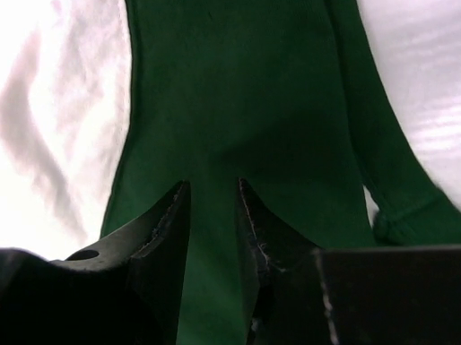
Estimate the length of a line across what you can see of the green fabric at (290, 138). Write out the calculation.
Physical size ≈ 12.2 cm
Endpoints: (127, 138), (404, 138)
Size in pixels = 404 - 127 = 277 px
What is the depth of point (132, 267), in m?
0.063
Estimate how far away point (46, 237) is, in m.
0.233
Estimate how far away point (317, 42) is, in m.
0.133
